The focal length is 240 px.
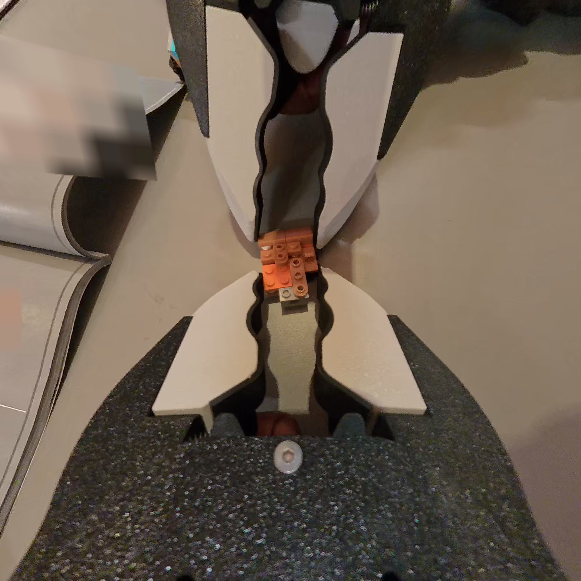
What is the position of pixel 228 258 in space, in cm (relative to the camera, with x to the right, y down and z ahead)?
(-4.1, -2.1, 16.0)

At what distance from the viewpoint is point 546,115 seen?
0.17m

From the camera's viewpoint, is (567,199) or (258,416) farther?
(567,199)

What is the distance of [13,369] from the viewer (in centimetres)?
14.0

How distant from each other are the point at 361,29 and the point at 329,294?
0.347 feet

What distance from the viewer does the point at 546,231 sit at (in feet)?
0.51

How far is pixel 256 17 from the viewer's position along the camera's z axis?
9.7 centimetres

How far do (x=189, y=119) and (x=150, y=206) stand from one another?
79mm

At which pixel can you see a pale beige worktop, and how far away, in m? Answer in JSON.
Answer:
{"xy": [471, 251], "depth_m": 0.153}

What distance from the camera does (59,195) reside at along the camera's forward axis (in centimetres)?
12.6

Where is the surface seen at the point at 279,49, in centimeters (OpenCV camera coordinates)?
(-0.5, -11.0, 11.1)

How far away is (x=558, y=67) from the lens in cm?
18.5

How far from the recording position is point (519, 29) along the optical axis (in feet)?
0.64

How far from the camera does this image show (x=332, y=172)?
11.5 cm

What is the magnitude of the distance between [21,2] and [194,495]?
43.7cm

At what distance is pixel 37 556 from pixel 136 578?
2.0 centimetres

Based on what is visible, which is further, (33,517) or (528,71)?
(528,71)

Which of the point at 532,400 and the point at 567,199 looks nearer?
the point at 532,400
